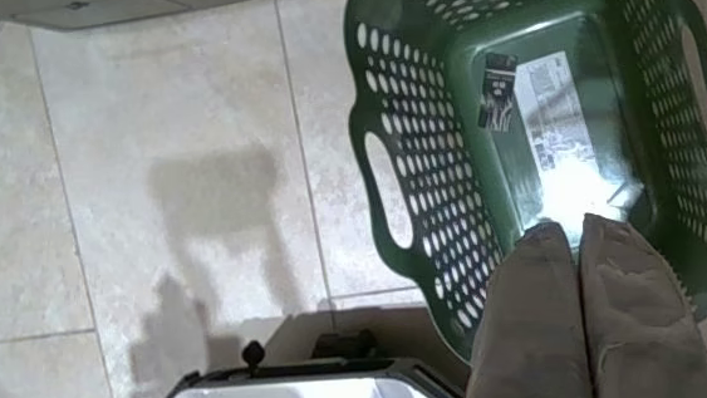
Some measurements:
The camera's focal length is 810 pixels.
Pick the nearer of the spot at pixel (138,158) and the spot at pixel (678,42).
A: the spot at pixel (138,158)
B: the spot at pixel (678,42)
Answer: B
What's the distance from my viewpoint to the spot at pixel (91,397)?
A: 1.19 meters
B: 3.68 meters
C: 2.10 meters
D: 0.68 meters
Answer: A
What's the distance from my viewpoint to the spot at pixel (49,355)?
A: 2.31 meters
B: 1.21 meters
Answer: B
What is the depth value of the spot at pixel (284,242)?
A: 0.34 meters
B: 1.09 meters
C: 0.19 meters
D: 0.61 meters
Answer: B
